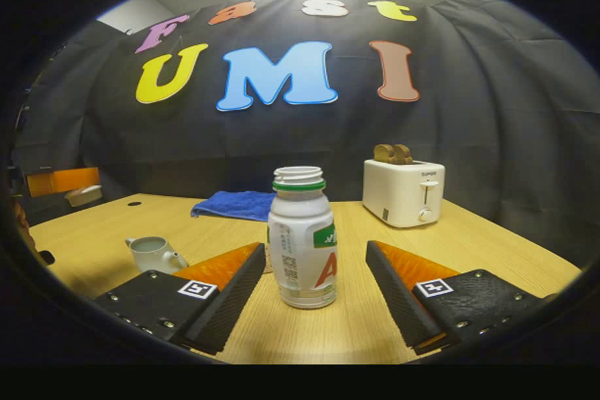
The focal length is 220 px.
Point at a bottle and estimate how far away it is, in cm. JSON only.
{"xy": [300, 218], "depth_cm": 17.5}
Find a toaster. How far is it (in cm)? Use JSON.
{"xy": [402, 186], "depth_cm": 40.6}
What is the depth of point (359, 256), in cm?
32.6
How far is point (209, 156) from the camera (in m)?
0.619
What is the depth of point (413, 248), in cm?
33.4
